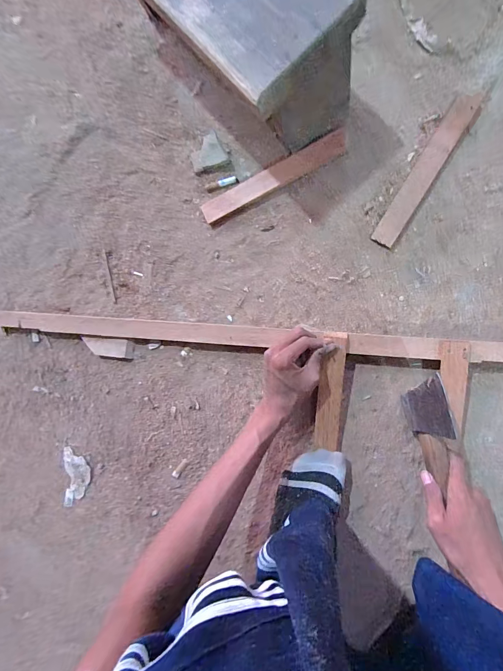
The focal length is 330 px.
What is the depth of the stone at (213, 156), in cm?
54.8
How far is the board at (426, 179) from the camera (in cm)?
50.4
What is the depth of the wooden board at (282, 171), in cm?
53.8
